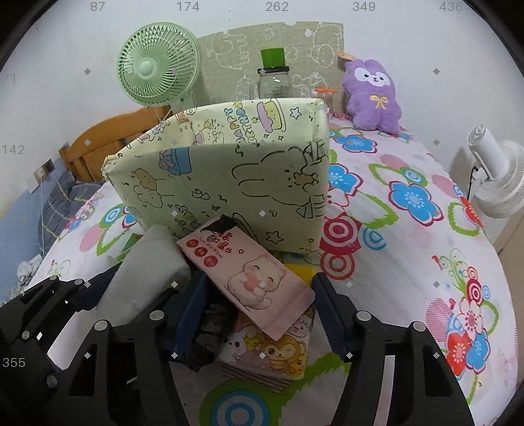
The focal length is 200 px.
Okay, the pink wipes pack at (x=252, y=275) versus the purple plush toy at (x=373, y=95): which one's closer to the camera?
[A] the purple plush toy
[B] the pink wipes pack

[B]

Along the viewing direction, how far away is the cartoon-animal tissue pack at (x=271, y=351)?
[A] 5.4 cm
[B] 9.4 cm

[B]

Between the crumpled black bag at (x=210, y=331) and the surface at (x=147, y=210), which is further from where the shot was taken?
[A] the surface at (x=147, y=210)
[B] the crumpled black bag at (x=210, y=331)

[A]

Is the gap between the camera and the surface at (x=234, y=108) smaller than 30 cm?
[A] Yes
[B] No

[A]

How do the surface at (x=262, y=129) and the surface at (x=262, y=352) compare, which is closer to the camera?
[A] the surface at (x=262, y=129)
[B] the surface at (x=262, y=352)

[B]

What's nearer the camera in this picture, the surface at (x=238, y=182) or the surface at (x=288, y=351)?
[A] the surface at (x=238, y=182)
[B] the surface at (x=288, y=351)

[B]

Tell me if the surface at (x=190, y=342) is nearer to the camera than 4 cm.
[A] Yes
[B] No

[B]

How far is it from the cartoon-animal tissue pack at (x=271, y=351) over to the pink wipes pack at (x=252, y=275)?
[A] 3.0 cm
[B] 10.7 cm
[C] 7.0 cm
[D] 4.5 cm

[D]

